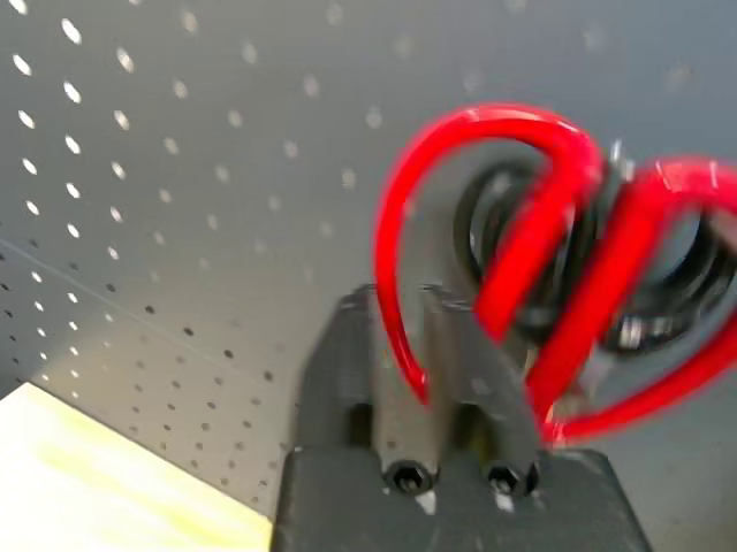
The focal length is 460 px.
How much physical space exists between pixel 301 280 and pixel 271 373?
6.0 cm

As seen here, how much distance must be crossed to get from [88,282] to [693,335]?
0.851ft

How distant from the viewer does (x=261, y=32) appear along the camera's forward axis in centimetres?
14.1

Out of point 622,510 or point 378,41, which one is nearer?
point 622,510

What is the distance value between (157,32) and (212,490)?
10.73 inches

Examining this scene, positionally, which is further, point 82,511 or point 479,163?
point 82,511

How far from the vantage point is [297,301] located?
0.192m

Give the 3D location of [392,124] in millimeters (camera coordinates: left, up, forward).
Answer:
(-8, 48, 144)

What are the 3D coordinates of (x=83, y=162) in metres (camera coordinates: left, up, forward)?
(0.118, 0.048, 0.190)

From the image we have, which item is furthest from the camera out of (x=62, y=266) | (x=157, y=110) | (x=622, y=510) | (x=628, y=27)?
(x=62, y=266)

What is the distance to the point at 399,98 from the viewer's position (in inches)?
5.47

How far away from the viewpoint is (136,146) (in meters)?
0.177

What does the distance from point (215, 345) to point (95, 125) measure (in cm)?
10.8

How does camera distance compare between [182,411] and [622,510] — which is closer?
[622,510]

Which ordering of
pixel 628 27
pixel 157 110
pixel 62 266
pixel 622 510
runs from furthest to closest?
pixel 62 266 → pixel 157 110 → pixel 628 27 → pixel 622 510

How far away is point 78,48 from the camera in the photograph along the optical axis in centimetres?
16.4

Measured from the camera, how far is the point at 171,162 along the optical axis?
0.176 metres

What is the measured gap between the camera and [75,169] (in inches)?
7.59

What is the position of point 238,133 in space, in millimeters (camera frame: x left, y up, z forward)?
(45, 51, 161)

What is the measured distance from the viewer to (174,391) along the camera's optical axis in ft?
0.828

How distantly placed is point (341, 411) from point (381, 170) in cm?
9.5

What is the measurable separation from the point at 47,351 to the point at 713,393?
1.093 feet

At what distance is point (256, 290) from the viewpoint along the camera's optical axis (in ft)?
0.644
